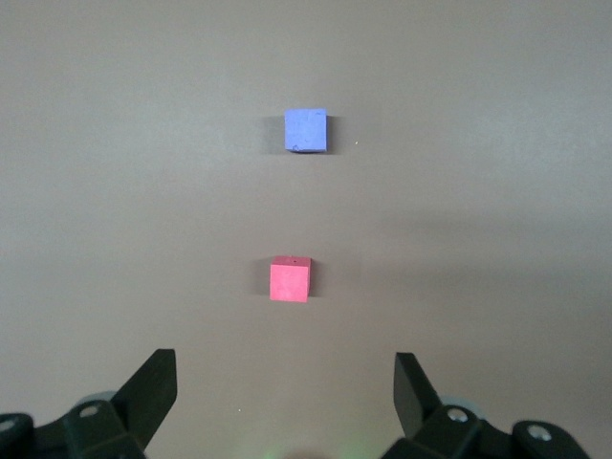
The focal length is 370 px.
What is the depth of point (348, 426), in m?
0.69
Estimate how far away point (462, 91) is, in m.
0.58
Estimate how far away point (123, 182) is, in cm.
63.5
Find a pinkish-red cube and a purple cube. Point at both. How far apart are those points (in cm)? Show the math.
Pinkish-red cube: at (290, 279), depth ≈ 58.8 cm
Purple cube: at (306, 129), depth ≈ 54.7 cm
Difference across the image ≈ 22.8 cm
Depth difference = 58.8 − 54.7 = 4.1 cm
Distance = √(difference across the image² + depth difference²) = √(22.8² + 4.1²) = 23.2 cm
